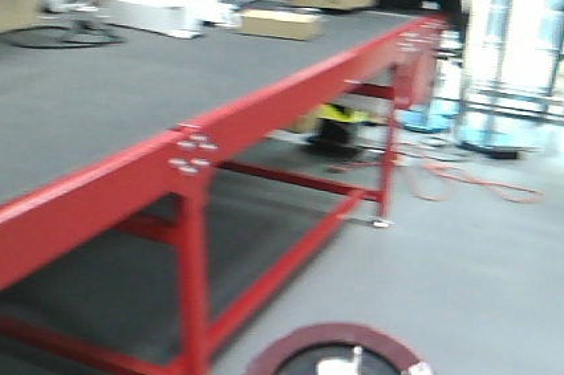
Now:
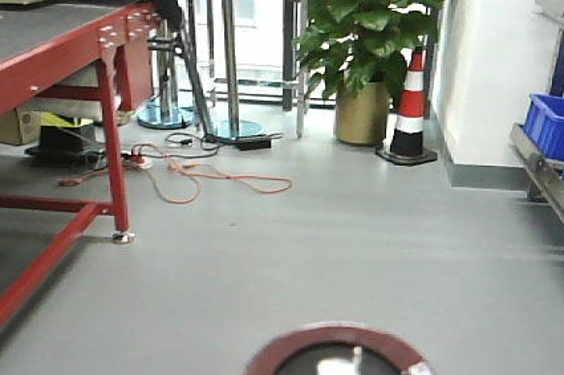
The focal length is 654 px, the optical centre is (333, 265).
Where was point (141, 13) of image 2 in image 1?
[432, 25]
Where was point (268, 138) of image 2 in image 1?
[523, 151]
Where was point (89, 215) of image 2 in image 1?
[355, 199]
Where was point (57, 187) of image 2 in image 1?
[326, 172]
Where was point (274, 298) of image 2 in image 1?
[509, 294]
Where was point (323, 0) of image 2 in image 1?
out of view
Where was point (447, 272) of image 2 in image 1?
out of view
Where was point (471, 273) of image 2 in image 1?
out of view
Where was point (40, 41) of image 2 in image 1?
[354, 42]
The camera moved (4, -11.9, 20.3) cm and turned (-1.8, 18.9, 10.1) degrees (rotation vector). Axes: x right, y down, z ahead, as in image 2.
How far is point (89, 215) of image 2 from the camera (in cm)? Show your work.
Same point in image 1: (355, 199)
Lens distortion: small
Without the rotation = (355, 199) rotated by (1.8, -18.9, -10.1) degrees = (119, 191)
Disparity in x = 119 - 89 = 30 px
Pixels from centre = 119 - 333 = -214 px
Depth = (focal length * move right - pixels from centre * move ahead) / disparity = (654 * 4 - (-214) * 20.3) / 30 = (2616 - (-4344.2)) / 30 = 6960.2 / 30 = 232.0 cm
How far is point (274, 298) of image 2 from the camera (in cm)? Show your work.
Same point in image 1: (509, 294)
Lens distortion: small
Without the rotation = (509, 294) rotated by (1.8, -18.9, -10.1) degrees = (291, 261)
Disparity in y = 261 - 298 = -37 px
Pixels from centre = 261 - 265 = -4 px
Depth = (focal length * move down - pixels from centre * move ahead) / disparity = (654 * (-11.9) - (-4) * 20.3) / (-37) = (-7782.6 - (-81.2)) / (-37) = -7701.4 / (-37) = 208.1 cm
